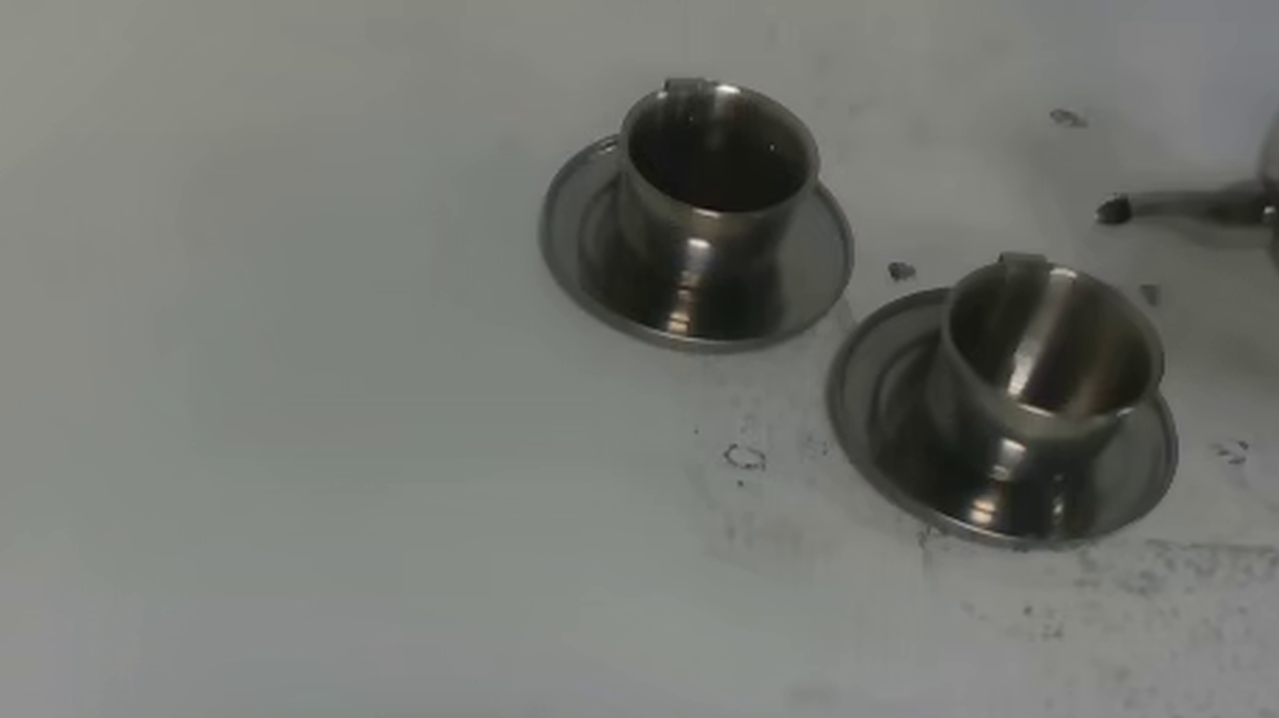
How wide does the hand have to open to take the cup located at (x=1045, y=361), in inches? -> 2.4 inches
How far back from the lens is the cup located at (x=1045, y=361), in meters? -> 0.469 meters
